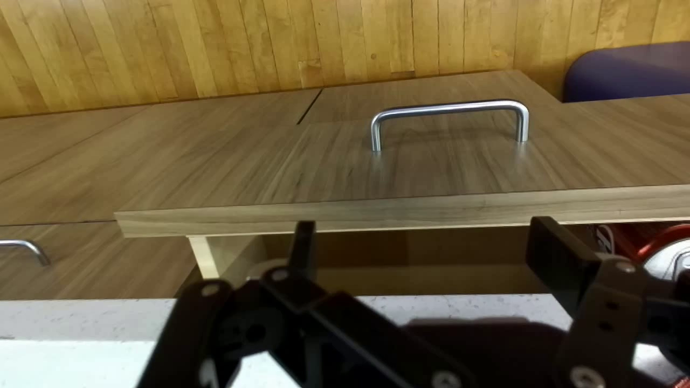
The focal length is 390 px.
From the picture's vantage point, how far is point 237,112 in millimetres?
815

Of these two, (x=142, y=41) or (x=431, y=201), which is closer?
(x=431, y=201)

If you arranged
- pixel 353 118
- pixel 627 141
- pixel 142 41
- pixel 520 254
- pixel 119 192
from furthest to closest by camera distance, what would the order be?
pixel 142 41 > pixel 353 118 > pixel 119 192 > pixel 520 254 > pixel 627 141

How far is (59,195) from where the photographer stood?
21.08 inches

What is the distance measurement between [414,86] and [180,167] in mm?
642

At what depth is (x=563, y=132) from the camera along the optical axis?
10.93 inches

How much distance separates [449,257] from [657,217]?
178mm

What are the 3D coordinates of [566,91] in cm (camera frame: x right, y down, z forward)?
(51.0, -23.0, 92.1)

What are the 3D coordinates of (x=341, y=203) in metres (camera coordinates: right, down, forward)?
(-0.004, 0.008, 0.231)

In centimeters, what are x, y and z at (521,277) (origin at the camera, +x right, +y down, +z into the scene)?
(16.0, 8.2, 36.5)

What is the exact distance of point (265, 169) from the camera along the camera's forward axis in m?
0.285

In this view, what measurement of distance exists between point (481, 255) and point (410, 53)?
0.707 meters

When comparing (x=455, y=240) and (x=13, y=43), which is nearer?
(x=455, y=240)

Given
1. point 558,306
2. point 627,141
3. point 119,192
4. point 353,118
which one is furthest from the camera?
point 353,118

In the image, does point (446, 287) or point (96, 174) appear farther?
point (96, 174)

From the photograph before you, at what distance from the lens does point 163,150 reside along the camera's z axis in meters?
0.657

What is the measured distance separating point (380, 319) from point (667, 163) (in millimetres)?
224

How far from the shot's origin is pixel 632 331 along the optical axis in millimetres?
80

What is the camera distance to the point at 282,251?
15.22 inches

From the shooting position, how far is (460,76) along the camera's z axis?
879 mm

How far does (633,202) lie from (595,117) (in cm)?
11.0

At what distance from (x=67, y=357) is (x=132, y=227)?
9.1 cm

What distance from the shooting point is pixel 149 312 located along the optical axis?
258 mm
